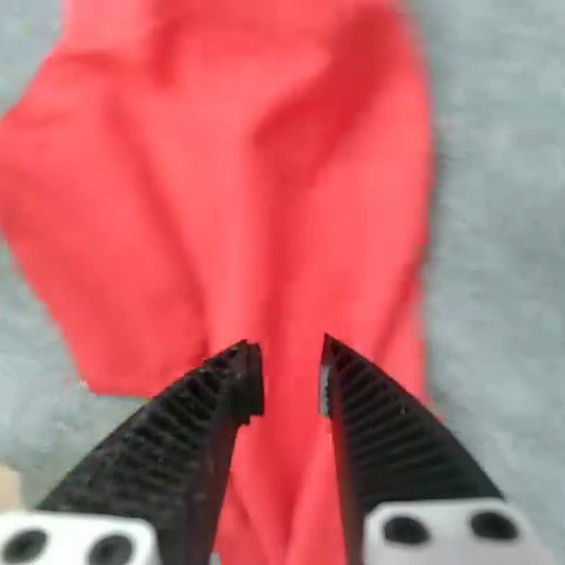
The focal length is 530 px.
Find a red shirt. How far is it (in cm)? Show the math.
Location: (226, 178)
Opposite edges: (30, 282), (420, 282)
Span in the image = 420 - 30 = 390 px
Real span ≈ 17.9 cm
Depth = focal length · real span / span in the image = 530 · 17.9 / 390 = 24.3 cm
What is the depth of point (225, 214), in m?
0.234
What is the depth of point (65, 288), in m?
0.250
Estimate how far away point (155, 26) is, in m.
0.226
